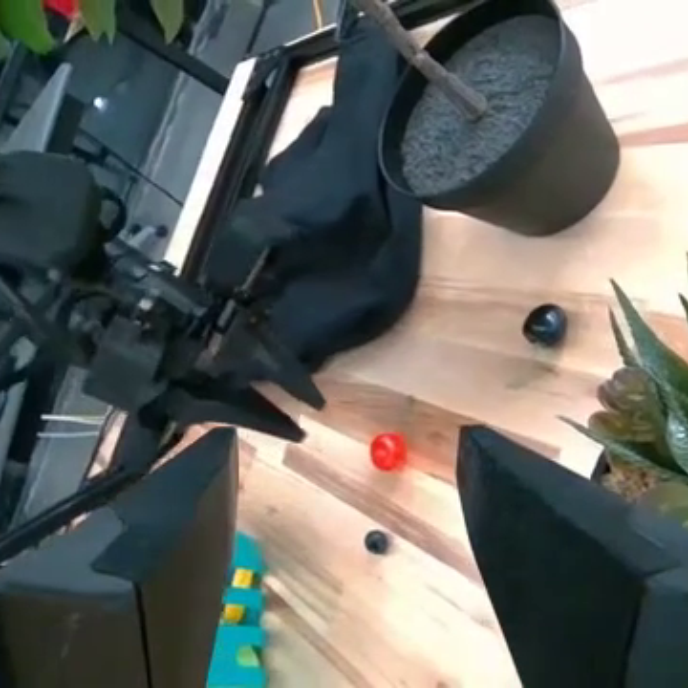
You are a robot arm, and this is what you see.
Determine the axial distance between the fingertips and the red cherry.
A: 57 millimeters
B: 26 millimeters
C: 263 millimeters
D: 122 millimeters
C
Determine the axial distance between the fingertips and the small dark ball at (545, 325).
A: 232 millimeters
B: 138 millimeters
A
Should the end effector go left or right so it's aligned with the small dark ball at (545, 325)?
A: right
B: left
A
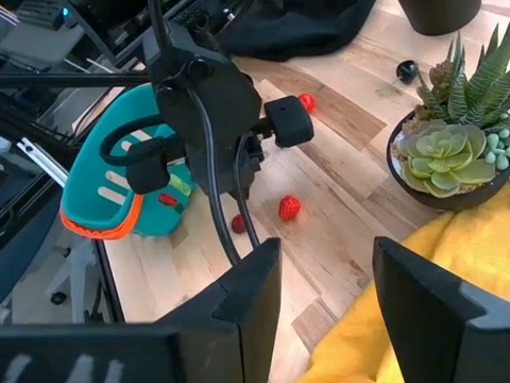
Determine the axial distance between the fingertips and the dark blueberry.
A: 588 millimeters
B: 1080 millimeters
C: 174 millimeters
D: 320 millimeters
D
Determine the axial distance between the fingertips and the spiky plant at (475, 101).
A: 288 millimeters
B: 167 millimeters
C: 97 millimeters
B
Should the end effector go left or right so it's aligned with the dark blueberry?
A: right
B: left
A
